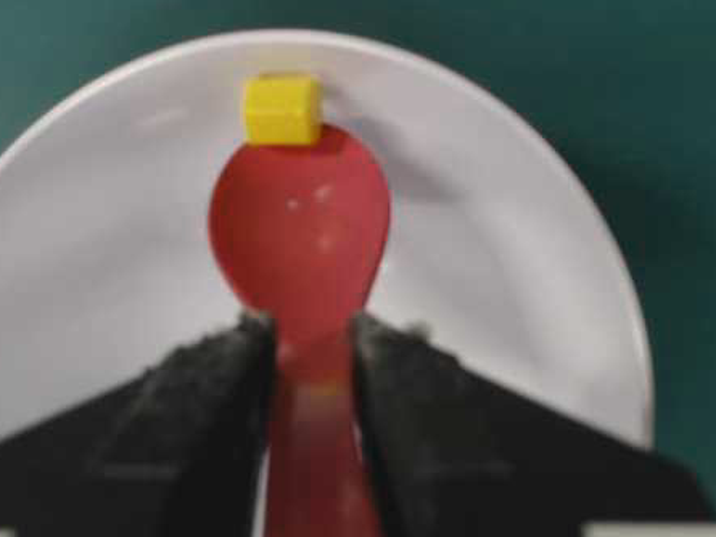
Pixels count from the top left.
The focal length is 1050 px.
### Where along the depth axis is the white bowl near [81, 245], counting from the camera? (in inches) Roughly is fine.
10 in

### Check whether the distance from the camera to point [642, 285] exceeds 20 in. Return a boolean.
false

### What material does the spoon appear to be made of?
The spoon appears to be made of plastic.

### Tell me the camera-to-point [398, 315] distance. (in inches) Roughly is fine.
10 in

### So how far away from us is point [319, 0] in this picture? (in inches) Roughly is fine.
12 in

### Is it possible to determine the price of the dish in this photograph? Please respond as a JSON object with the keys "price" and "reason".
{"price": null, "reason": "The price of the dish cannot be determined from the photograph."}

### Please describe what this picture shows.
The picture shows a close view of a red spoon with a small yellow block at its tip, held between dark gripper fingers above a white dish on a dark green surface.

